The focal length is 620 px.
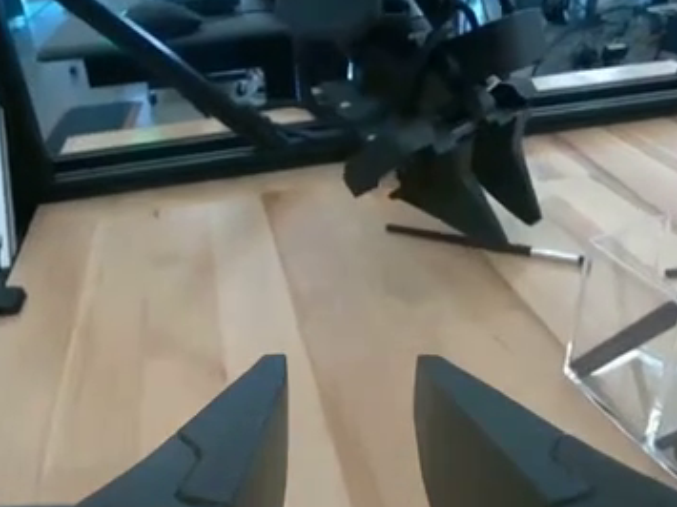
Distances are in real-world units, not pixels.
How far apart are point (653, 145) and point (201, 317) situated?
1.444 feet

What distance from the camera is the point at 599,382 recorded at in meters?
0.320

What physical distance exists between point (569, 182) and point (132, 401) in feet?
1.271

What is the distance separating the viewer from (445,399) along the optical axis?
0.293ft

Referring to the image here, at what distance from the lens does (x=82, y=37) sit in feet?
2.676

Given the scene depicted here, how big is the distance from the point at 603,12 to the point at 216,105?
383.3 centimetres

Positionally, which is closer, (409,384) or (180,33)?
(409,384)

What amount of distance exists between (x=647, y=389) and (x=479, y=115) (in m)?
0.197

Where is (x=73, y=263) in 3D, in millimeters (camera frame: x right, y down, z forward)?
(-196, 8, 446)

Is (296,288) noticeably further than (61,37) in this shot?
No

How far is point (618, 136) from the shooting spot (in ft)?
1.992

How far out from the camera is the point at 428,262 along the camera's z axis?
42.5cm

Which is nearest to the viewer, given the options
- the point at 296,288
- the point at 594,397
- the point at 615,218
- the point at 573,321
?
the point at 594,397

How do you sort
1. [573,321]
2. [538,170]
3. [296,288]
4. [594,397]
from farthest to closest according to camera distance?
[538,170] → [296,288] → [573,321] → [594,397]

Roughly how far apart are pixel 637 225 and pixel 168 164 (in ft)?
1.256

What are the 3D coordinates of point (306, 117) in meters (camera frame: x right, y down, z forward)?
(-0.035, -0.144, 0.662)

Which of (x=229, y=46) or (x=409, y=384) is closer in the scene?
(x=409, y=384)

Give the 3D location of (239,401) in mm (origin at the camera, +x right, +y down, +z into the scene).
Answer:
(-14, 20, 83)

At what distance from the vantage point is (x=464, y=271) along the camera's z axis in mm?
414

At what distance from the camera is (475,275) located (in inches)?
16.09

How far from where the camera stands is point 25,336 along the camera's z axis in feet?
1.218

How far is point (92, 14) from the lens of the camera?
482 millimetres

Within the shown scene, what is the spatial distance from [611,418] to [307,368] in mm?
151
